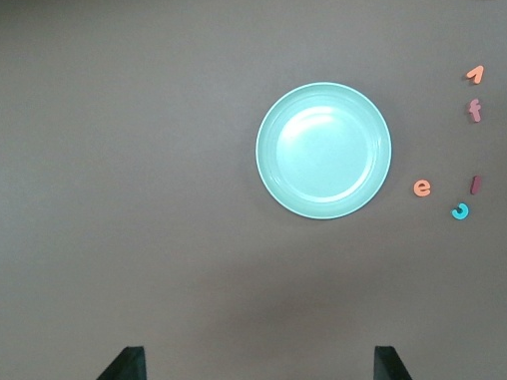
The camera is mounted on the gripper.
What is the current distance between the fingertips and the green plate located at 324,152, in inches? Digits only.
17.7
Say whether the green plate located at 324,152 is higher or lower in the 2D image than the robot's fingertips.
higher
